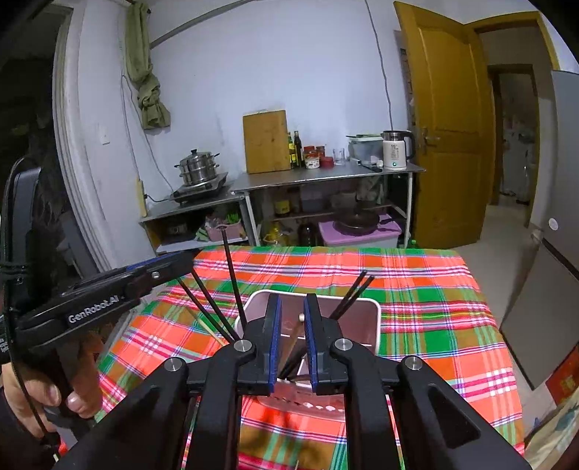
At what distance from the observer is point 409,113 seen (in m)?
1.447

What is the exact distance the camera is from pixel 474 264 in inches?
53.79

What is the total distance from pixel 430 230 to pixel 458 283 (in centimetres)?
133.8

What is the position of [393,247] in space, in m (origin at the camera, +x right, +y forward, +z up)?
(0.701, 1.424, -0.079)

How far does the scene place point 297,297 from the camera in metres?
0.257

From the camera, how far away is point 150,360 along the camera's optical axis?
32.0cm

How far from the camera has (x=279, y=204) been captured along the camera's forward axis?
1623 mm

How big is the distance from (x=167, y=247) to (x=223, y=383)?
1.590 metres

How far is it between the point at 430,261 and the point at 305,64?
1.564 meters

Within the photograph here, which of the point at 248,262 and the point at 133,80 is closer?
the point at 248,262

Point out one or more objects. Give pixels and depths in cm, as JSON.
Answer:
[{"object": "plaid tablecloth", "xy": [422, 292], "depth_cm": 38.1}, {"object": "pink utensil holder", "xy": [366, 329], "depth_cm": 22.7}]

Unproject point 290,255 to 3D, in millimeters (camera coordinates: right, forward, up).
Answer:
(3, 600, -55)

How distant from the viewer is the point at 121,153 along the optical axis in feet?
3.536

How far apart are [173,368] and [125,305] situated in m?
0.070

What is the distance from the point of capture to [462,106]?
108.3 cm

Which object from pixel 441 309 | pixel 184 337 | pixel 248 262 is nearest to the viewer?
pixel 441 309

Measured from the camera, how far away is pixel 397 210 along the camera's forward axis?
148.6 cm

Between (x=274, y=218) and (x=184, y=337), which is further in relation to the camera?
(x=274, y=218)
